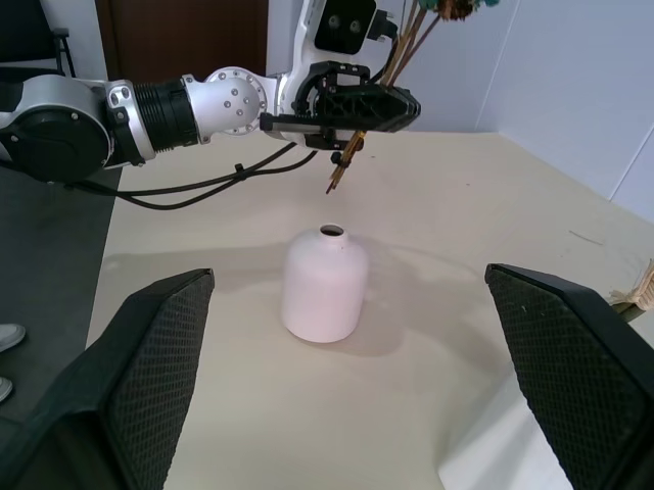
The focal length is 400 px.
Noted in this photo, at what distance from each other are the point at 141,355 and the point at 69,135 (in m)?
0.271

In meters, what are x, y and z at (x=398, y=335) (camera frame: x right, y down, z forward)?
(0.073, 0.086, 0.381)

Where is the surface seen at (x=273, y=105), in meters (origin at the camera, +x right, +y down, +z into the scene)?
(-0.040, -0.116, 0.333)

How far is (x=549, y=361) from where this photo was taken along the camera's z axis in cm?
7.6

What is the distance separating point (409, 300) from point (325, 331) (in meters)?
0.120

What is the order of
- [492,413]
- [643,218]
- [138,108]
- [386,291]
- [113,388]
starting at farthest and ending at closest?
[643,218]
[386,291]
[138,108]
[492,413]
[113,388]

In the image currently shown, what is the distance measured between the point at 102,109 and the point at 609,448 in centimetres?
33.5

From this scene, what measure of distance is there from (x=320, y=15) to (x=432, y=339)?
11.52 inches

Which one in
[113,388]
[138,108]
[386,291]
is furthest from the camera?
[386,291]

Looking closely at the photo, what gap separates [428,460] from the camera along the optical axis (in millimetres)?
285

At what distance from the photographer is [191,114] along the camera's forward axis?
31.8cm

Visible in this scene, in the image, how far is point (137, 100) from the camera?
30.3 centimetres

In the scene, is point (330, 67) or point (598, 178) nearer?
point (330, 67)

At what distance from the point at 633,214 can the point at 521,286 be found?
78.2 cm

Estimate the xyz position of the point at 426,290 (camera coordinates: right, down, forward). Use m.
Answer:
(0.116, 0.050, 0.438)

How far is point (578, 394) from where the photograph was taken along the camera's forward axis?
0.067m

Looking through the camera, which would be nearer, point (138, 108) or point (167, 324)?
point (167, 324)

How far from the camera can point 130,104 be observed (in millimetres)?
299

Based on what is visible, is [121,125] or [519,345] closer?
[519,345]

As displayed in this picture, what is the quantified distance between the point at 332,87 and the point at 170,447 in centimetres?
25.9

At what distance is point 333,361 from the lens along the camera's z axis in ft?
1.135

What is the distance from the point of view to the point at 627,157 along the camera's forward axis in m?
0.671

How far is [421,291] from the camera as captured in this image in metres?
0.435
